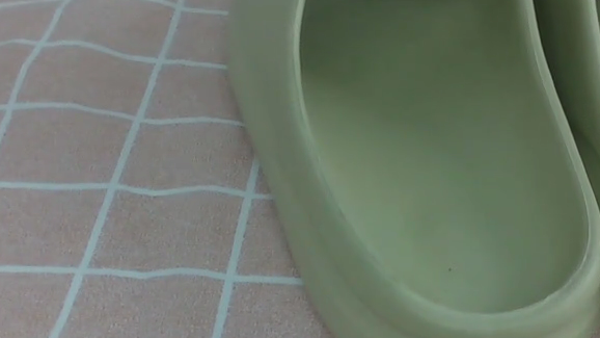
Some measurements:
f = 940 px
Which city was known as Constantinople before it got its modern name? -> Istanbul, in Turkey, was formerly known as Constantinople.
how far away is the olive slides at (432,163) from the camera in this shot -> Approx. 0.31 meters
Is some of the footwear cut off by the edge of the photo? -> Yes, it is.
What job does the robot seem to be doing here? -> It may be handling or tidying the footwear, though no action is clearly under way.
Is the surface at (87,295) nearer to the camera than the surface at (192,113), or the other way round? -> The surface at (87,295)
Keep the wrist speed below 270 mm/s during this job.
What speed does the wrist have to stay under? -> 270 mm/s
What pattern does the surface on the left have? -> It has a grid of pale, slightly wavy lines on a pinkish background.
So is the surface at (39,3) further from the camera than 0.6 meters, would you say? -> No
